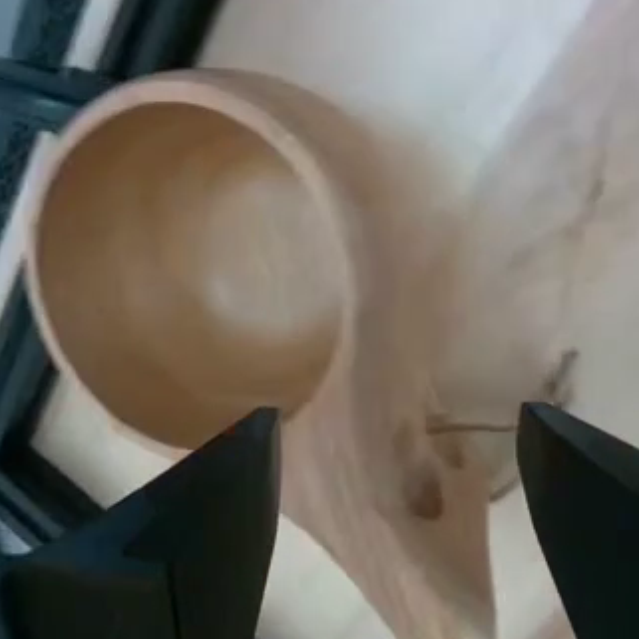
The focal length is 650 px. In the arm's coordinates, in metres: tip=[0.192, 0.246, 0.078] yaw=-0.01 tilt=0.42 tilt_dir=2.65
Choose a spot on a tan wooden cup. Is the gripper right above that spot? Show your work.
Tan wooden cup: at (194, 255)
Where the gripper would land: (483, 342)
Error right in the image ≈ -0.087 m
Error up in the image ≈ 0.025 m
Image right, in the arm's axes = (cos(yaw), sin(yaw)) = (cos(-0.01), sin(-0.01)) = (1.000, -0.010)
Image up, in the arm's axes = (-sin(yaw), cos(yaw)) = (0.010, 1.000)
Move = error right · image right + error up · image up = -0.087 · (1.000, -0.010) + 0.025 · (0.010, 1.000) = (-0.087, 0.026) m
Target = tip + move = (0.192, 0.246) + (-0.087, 0.026) = (0.105, 0.272) m
Length of the move = √((-0.087)² + 0.026²) = 0.091 m
Lined up (within 0.02 m)? 0.091 ≥ 0.02, so no
